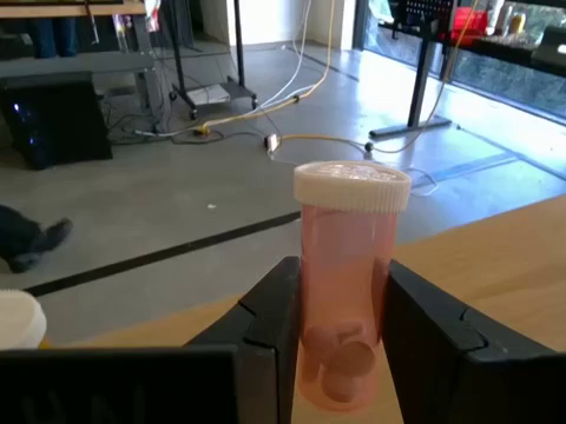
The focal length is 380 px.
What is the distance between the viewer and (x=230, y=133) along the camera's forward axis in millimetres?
2722

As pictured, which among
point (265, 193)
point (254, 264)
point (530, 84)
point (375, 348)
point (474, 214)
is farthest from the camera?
point (530, 84)

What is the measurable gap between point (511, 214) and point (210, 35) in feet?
15.296

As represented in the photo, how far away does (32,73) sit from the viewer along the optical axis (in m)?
2.188

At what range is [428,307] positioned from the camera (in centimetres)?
7.3

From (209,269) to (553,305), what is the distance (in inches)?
59.63

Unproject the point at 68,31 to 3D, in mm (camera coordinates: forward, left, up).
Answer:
(2125, 1155, 979)

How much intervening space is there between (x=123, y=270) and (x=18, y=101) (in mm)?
1271

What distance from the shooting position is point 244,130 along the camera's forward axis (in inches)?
108.90

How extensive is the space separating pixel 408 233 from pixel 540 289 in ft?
5.116

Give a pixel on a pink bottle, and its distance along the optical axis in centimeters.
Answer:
(346, 283), 9.4 centimeters

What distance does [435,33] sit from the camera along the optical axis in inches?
71.09

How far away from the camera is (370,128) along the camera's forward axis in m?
2.698

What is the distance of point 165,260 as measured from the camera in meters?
1.679

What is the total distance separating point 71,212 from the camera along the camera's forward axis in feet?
6.599

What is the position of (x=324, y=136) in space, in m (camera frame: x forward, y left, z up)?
(2.599, -0.287, 0.518)

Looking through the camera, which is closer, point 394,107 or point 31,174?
point 31,174

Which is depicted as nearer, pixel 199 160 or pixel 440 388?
pixel 440 388
